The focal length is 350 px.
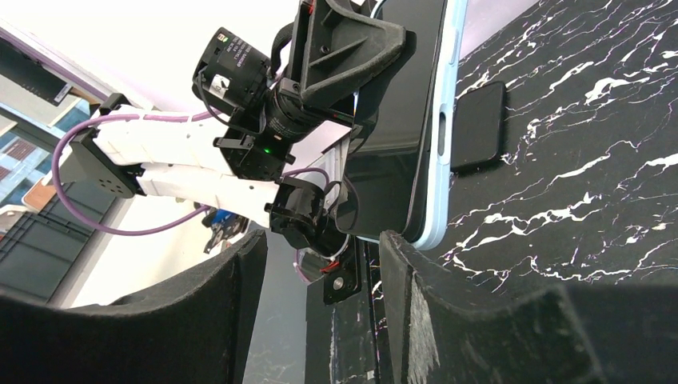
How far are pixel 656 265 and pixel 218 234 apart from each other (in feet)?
2.987

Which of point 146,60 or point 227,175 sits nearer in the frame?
point 227,175

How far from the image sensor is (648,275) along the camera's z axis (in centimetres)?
27.4

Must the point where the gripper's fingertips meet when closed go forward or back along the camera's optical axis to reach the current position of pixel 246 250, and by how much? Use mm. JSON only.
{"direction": "back", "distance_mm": 34}

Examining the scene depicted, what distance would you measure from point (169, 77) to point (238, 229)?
0.397 metres

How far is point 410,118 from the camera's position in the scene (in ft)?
0.538

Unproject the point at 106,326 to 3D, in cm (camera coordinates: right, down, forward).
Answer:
(-3.1, 1.7, 4.5)

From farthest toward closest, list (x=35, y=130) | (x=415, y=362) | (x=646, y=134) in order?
(x=35, y=130) → (x=646, y=134) → (x=415, y=362)

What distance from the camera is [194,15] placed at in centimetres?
59.6

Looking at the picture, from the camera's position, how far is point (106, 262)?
203.0 cm

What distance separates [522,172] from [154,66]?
2.165 ft

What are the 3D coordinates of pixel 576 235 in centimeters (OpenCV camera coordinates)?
(22.7, 3.8, 32.9)

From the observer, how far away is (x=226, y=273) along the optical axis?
9.5 cm

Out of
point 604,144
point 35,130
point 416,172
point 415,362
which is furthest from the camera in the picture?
point 35,130

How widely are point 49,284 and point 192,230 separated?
84.1 cm

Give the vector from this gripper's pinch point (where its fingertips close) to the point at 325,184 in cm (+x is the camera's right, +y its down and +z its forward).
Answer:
(-2.3, -4.1, 58.1)

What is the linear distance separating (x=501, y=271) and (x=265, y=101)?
295mm

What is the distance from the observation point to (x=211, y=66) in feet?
0.964

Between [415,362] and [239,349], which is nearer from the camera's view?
[415,362]

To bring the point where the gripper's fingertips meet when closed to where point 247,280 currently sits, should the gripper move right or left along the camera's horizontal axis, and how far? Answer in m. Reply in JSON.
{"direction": "left", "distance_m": 0.023}

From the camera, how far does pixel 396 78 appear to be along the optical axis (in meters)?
0.182

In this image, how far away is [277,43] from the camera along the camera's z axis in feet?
0.943

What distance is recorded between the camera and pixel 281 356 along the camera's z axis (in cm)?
53.7

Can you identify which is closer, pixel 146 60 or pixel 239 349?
pixel 239 349

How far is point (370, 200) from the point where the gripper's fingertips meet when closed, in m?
0.043

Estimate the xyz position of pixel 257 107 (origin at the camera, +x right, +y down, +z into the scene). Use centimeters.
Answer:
(-7.8, -8.4, 32.9)

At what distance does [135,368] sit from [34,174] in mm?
3144
